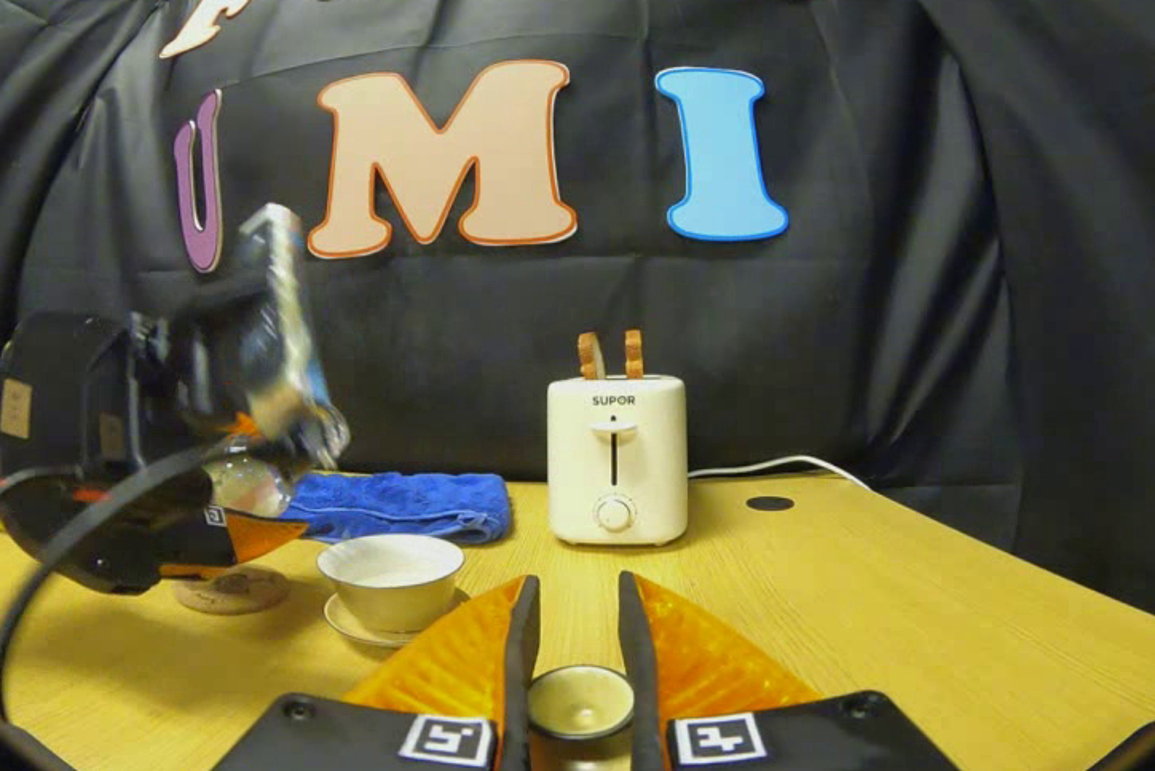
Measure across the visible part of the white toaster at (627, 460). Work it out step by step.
Actual size ~ 12.7 cm
Edges: (547, 460), (686, 460)
Apparent size = 686 - 547 = 139 px
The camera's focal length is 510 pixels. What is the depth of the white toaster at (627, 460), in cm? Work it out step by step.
Distance = focal length * actual size / apparent size = 510 * 12.7 / 139 = 46.6 cm
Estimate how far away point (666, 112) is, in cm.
65.5
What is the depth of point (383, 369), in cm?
69.1
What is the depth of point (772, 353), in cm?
65.3
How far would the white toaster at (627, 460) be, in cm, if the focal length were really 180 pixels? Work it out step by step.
Distance = focal length * actual size / apparent size = 180 * 12.7 / 139 = 16.4 cm
